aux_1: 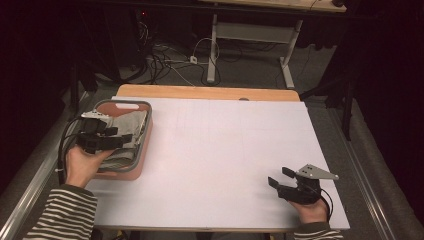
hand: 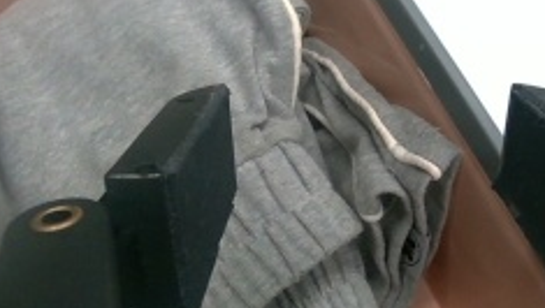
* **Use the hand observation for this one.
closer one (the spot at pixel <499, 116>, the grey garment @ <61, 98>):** the grey garment @ <61, 98>
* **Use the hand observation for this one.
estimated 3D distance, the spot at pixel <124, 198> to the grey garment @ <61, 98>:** 12.8 cm
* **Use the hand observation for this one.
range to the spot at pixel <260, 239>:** 15.5 cm
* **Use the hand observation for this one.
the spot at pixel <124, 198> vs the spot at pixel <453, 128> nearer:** the spot at pixel <124, 198>
